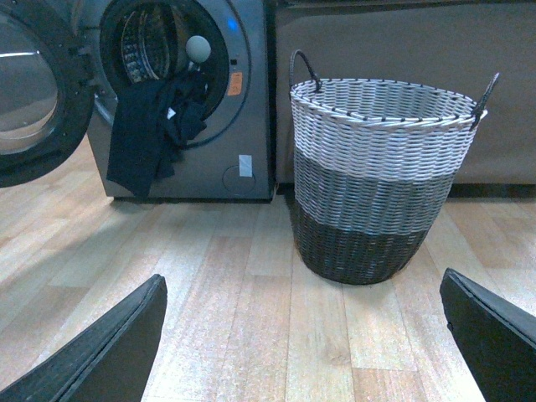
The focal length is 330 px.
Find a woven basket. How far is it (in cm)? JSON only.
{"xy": [363, 180], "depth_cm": 67.5}
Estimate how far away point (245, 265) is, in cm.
89.2
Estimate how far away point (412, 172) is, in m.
0.648
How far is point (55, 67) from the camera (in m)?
0.804
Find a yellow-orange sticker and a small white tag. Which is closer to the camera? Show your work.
Yellow-orange sticker: at (235, 88), depth: about 95.4 cm
Small white tag: at (243, 162), depth: about 107.8 cm
Depths: 95.4 < 107.8
Closer to the camera: yellow-orange sticker
